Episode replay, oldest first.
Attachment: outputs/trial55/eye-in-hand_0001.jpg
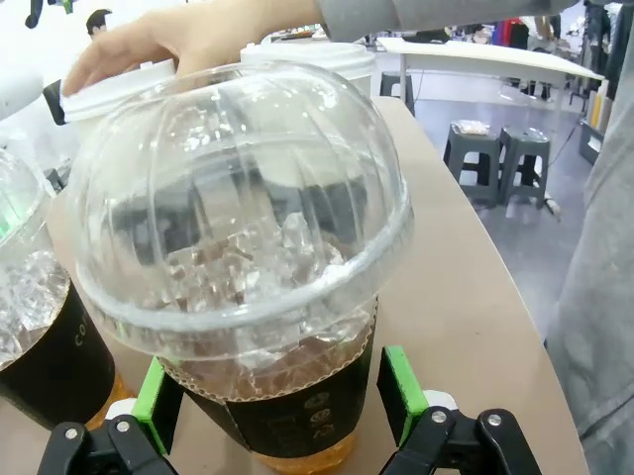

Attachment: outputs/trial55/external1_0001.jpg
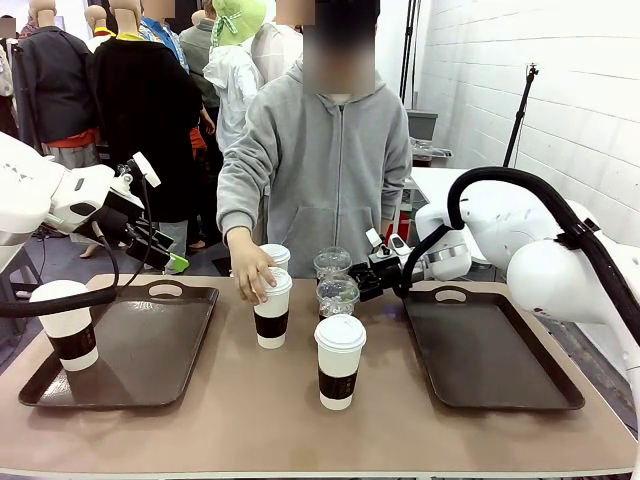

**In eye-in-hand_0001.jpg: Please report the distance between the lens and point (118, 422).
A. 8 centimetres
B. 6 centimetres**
A

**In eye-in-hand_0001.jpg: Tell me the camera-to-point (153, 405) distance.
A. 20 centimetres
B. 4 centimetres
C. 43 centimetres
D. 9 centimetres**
D

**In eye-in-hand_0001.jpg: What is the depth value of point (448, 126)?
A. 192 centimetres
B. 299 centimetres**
B

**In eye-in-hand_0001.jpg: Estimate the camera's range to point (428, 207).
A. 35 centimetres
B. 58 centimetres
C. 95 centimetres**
A

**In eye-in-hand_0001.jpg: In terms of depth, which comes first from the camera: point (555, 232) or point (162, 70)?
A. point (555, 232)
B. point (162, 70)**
B

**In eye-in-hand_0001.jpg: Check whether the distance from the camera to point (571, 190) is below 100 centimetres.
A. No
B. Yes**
A

